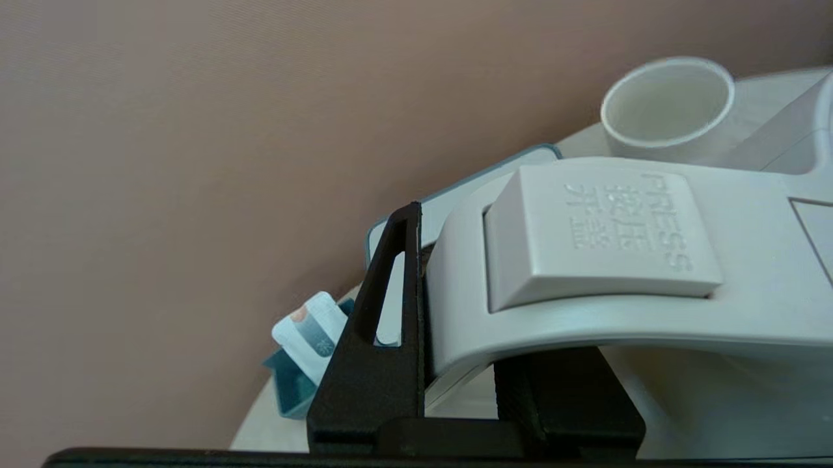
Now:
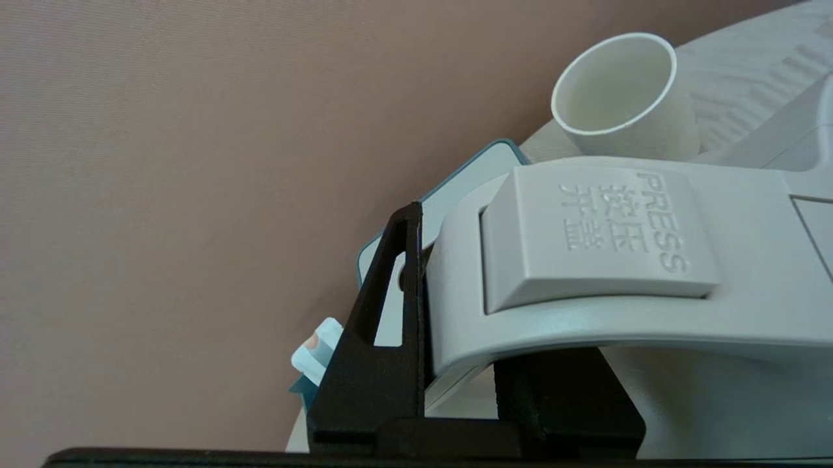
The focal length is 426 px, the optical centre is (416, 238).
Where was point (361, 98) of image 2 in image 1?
[411, 68]
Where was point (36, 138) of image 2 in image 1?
[63, 26]
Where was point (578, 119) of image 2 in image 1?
[628, 131]
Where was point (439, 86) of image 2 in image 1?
[486, 75]
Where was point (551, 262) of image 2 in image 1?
on the gripper
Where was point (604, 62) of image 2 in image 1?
[658, 81]
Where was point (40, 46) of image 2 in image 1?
out of view
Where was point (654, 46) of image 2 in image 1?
[711, 73]
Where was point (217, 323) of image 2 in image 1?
[201, 278]
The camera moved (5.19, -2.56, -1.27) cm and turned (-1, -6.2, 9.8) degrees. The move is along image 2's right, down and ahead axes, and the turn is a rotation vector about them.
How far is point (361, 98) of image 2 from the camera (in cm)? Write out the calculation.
In image 1: (411, 68)
Lens distortion: small
Without the rotation = (411, 68) rotated by (1, 6.2, -9.8) degrees = (427, 59)
Shift in x = 427 - 361 = 66 px
Pixels from centre = 427 - 416 = 11 px
Depth = (focal length * move right - pixels from centre * move ahead) / shift = (426 * 5.19 - 11 * (-1.27)) / 66 = (2210.94 - (-13.97)) / 66 = 2224.91 / 66 = 33.7 cm
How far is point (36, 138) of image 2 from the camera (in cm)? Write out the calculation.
In image 1: (63, 26)
Lens distortion: small
Without the rotation = (63, 26) rotated by (1, 6.2, -9.8) degrees = (104, 89)
Shift in x = 104 - 36 = 68 px
Pixels from centre = 104 - 416 = -312 px
Depth = (focal length * move right - pixels from centre * move ahead) / shift = (426 * 5.19 - (-312) * (-1.27)) / 68 = (2210.94 - 396.24) / 68 = 1814.7 / 68 = 26.7 cm
